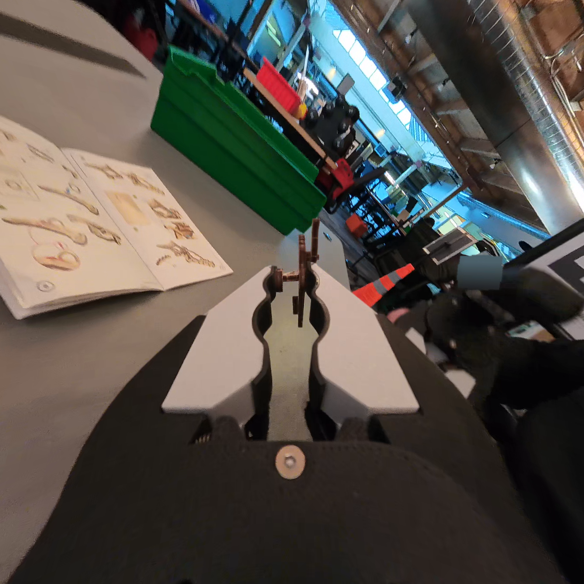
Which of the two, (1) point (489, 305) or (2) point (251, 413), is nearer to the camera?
(2) point (251, 413)

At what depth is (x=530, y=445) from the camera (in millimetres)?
257

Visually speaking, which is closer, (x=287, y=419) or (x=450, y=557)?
(x=450, y=557)

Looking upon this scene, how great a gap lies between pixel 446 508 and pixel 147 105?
0.569 m

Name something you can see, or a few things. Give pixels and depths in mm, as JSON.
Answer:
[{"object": "grey table", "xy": [221, 202], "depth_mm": 369}]

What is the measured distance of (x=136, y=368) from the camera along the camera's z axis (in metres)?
0.153

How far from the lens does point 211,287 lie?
0.243m

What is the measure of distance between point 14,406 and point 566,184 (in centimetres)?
572.4

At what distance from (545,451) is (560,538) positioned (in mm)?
80

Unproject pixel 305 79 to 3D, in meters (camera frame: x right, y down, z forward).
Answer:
(0.146, -2.341, 2.696)

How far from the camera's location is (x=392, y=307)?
8.946ft

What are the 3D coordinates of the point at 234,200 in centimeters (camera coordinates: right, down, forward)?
(-9.5, -15.0, 40.3)

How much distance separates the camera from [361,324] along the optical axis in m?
0.089

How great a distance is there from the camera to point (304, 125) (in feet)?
5.425

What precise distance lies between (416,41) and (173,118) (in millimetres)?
7044

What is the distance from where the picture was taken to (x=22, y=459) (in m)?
0.102

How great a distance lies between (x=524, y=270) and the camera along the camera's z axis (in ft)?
0.565

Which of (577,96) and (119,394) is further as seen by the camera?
(577,96)
